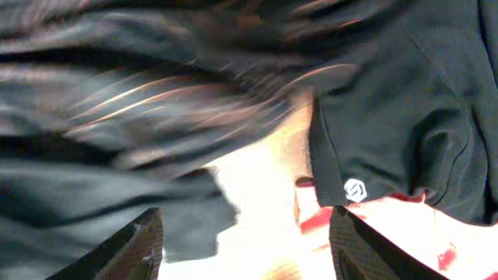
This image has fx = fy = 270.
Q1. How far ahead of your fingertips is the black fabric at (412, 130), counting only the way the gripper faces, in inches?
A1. 4.1 in

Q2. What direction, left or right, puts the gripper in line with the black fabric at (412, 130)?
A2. Right

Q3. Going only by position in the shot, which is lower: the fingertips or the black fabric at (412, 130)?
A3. The fingertips

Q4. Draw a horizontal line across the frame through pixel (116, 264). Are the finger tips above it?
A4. Yes

